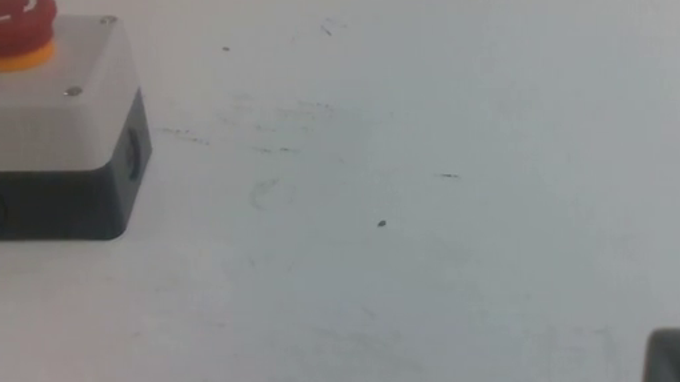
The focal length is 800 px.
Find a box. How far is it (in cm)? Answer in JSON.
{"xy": [58, 128], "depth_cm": 30.5}
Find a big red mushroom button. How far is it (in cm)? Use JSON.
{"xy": [11, 17], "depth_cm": 30.2}
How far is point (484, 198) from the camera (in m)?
0.369
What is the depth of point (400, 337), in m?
0.302
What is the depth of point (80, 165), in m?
0.316
